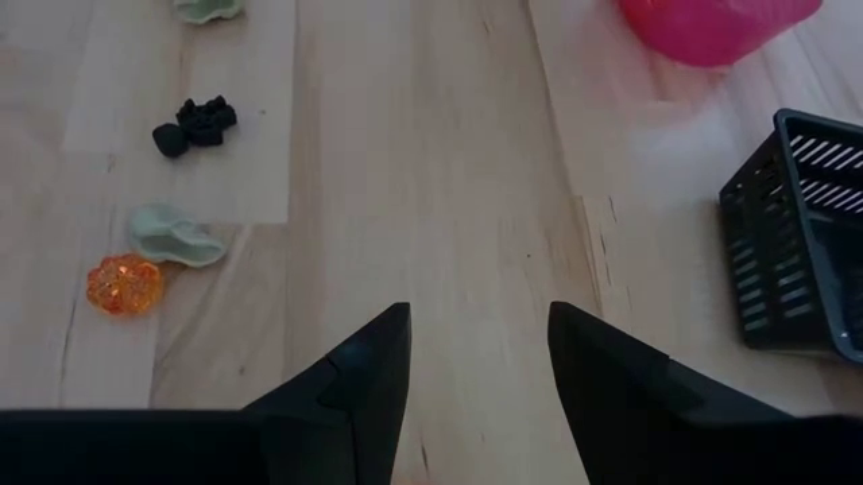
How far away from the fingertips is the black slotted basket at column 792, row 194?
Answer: Approximately 0.162 m.
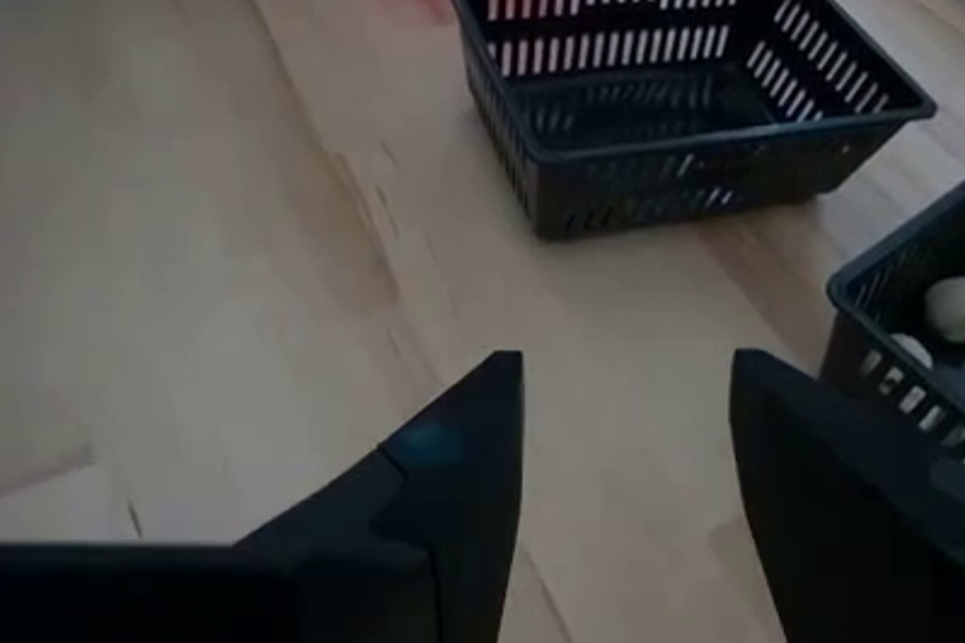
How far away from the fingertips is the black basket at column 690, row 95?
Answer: Approximately 0.254 m.
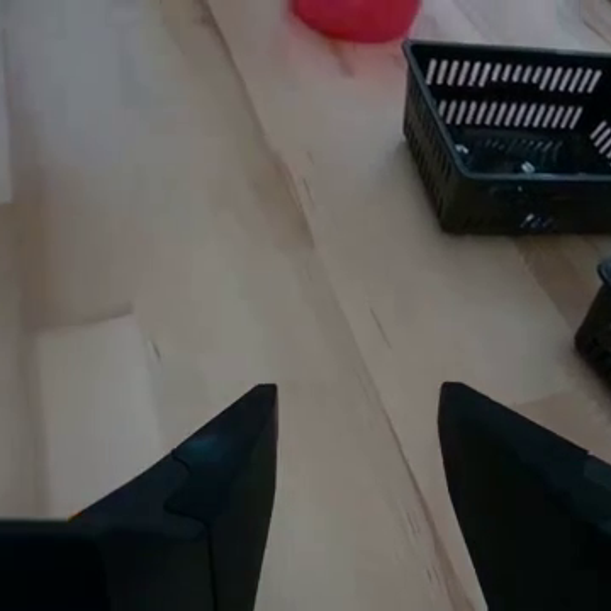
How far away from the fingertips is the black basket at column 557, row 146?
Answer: Approximately 0.313 m.
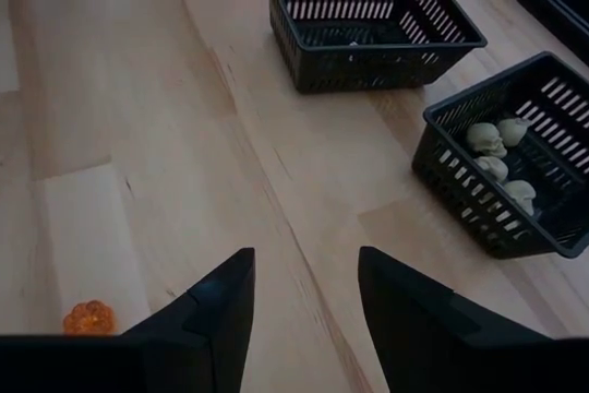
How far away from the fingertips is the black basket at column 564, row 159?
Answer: Approximately 0.290 m.
